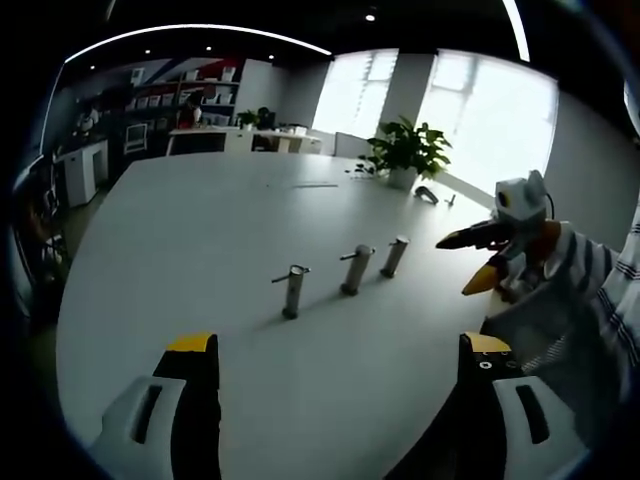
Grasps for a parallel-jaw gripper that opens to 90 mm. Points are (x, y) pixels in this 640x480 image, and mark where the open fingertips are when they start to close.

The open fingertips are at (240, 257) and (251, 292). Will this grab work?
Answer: No

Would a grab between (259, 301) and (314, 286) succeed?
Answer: Yes

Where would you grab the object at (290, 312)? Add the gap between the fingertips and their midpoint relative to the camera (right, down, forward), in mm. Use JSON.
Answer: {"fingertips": [[270, 280], [315, 309]], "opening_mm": 56, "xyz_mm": [-41, 49, 199]}

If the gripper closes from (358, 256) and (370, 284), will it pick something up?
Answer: Yes

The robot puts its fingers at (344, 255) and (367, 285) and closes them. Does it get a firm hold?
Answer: Yes

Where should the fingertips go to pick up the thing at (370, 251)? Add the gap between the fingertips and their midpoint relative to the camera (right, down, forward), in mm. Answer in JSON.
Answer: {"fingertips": [[338, 259], [372, 283]], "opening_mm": 53, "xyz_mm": [24, 32, 252]}

